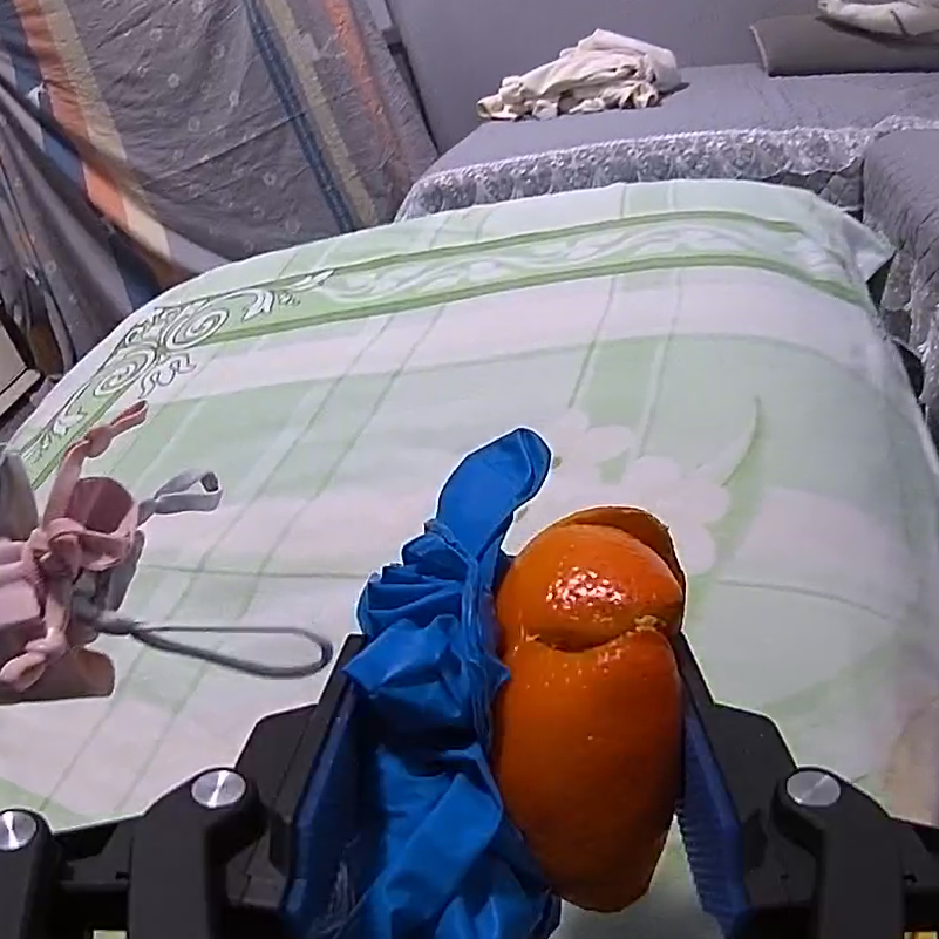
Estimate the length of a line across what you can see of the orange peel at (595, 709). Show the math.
True size ≈ 2.7 cm
Edges: (495, 708), (684, 710)
Apparent size = √((684 − 495)² + (710 − 708)²) = 189 px
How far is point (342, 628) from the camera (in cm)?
29.1
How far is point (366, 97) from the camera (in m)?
1.780
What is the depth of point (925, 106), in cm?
120.6
